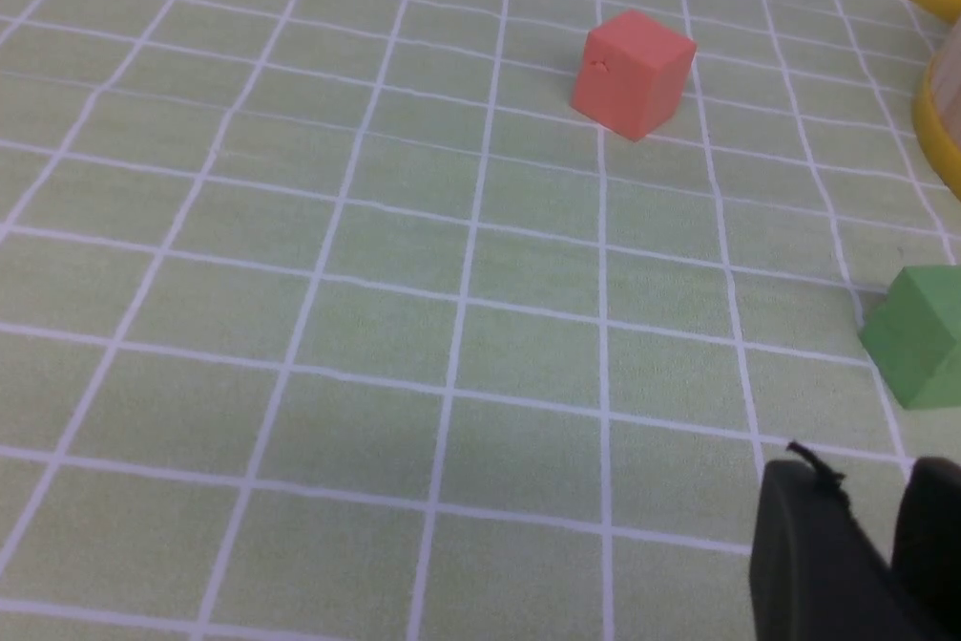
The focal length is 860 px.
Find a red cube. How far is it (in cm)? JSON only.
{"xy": [635, 54], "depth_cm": 34.7}
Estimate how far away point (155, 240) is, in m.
0.270
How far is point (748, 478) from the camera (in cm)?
25.6
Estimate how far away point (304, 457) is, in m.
0.228
